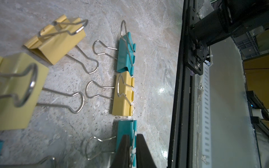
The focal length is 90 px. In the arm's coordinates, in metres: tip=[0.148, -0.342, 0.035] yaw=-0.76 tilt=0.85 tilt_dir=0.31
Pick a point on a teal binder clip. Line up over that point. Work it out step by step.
Teal binder clip: at (125, 128)
Spot straight below the gripper: (129, 137)
Error right in the image: about -0.003 m
Error up in the image: about 0.007 m
Image right, in the arm's axes = (cos(yaw), sin(yaw)) = (cos(-0.76), sin(-0.76)) = (0.725, -0.689)
Image up, in the arm's axes = (-sin(yaw), cos(yaw)) = (0.689, 0.725)
Move = error right * image right + error up * image up = -0.003 * (0.725, -0.689) + 0.007 * (0.689, 0.725) = (0.003, 0.007) m
Target = tip + move = (0.148, -0.342) + (0.003, 0.007) = (0.151, -0.335) m
Distance to move = sqrt(0.003^2 + 0.007^2) = 0.008 m
Lined up to begin with (within 0.02 m)? 0.008 < 0.02, so yes
